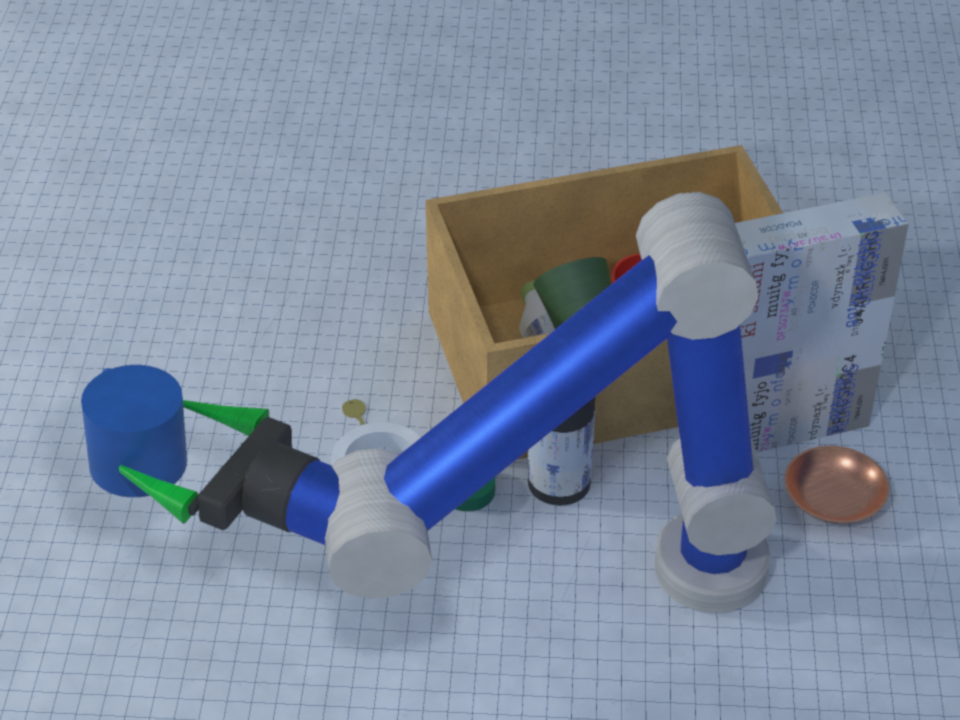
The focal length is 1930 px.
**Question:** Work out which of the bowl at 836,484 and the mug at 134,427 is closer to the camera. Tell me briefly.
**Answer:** It looks like the mug is nearer.

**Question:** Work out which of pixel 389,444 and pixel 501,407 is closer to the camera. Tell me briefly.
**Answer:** It looks like pixel 501,407 is nearer.

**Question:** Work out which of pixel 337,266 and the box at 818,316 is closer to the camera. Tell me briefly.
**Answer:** It looks like the box at 818,316 is nearer.

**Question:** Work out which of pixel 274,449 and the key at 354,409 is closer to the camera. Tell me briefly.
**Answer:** It looks like pixel 274,449 is nearer.

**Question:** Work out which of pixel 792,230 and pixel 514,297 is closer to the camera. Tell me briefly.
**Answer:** It looks like pixel 792,230 is nearer.

